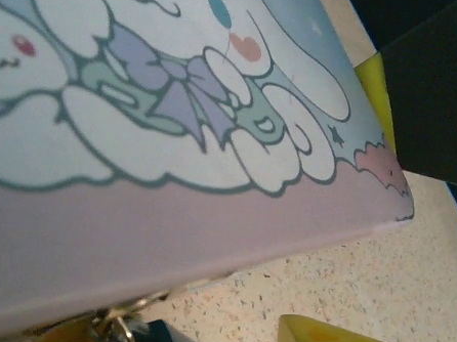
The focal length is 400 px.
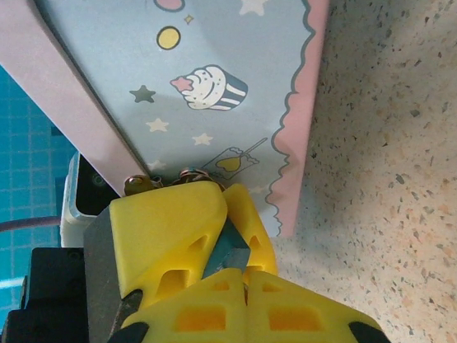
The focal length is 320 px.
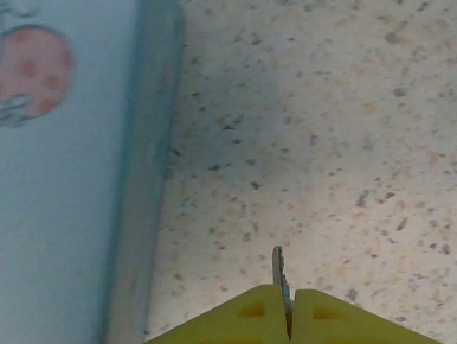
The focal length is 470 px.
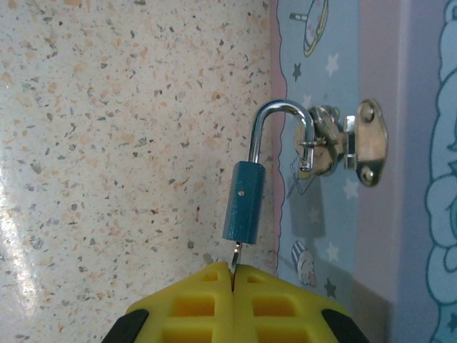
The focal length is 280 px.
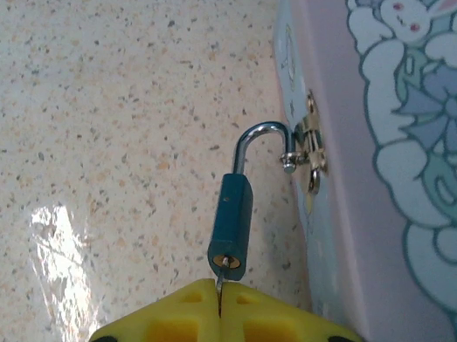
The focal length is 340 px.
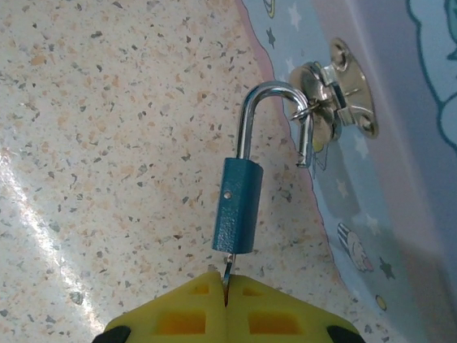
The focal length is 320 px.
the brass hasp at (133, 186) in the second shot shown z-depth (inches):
4.4
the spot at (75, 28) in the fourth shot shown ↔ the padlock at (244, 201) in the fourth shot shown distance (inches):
3.7
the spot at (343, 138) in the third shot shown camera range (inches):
5.7
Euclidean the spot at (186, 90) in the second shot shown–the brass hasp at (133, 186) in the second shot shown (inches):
1.8
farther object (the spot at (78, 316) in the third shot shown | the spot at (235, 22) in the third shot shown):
spot at (235, 22) in the third shot shown
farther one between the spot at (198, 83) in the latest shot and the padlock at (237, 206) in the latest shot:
spot at (198, 83) in the latest shot
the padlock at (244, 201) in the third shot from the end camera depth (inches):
3.3
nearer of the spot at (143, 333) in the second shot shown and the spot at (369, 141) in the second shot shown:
spot at (143, 333) in the second shot shown
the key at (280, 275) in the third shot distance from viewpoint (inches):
5.8
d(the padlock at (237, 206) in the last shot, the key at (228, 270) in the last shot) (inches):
0.8
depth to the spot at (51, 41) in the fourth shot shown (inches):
4.1
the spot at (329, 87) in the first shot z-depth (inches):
3.9
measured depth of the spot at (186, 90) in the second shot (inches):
3.3
